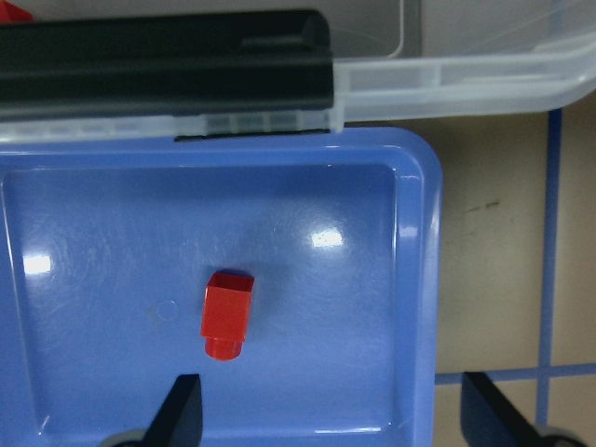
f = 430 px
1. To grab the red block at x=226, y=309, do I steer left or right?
left
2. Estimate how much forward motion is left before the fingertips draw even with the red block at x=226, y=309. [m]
0.137 m
